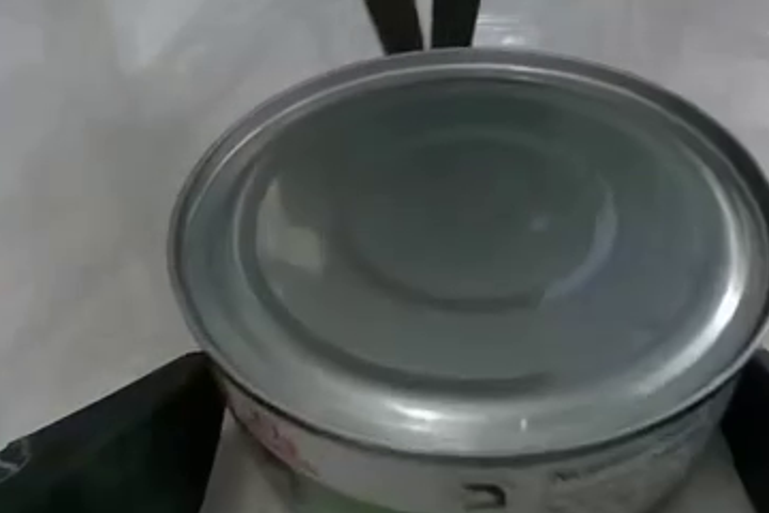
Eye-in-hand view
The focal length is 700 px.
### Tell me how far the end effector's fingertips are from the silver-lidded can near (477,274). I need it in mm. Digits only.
25

